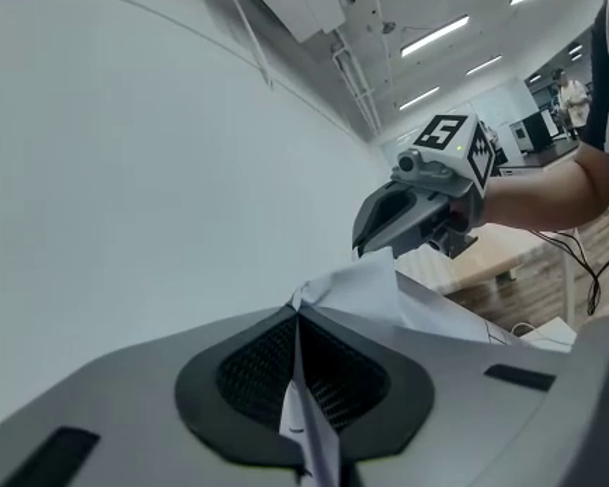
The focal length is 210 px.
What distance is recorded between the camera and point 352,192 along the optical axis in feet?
4.932

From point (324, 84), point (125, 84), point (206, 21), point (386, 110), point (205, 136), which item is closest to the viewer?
point (125, 84)

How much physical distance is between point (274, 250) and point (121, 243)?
0.354 meters

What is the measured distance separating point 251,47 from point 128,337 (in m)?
1.389

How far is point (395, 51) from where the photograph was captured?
249.5cm

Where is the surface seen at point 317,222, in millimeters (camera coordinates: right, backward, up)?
(53, -835, 82)

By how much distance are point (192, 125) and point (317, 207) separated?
0.585 meters

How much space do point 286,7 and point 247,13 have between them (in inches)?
15.04

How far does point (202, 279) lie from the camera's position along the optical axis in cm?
35.8

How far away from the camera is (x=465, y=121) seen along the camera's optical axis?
17.0 centimetres

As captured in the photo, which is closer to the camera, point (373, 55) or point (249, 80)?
point (249, 80)

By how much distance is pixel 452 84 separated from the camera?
398.3 centimetres

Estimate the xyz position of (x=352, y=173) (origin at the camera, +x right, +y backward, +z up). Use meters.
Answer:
(0.440, -1.796, 0.617)

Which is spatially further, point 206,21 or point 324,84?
point 324,84

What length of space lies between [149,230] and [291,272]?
371mm

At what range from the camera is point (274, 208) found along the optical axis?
61.0cm

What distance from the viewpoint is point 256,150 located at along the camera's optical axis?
0.616m

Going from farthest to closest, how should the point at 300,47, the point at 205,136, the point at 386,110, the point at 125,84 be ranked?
the point at 386,110
the point at 300,47
the point at 205,136
the point at 125,84

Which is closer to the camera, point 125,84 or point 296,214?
point 125,84

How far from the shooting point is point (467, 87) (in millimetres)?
3968

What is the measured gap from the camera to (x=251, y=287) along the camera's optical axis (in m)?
0.451

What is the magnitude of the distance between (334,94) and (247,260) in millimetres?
3705

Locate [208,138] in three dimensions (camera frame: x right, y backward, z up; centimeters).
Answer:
(-24.2, -45.3, 25.7)
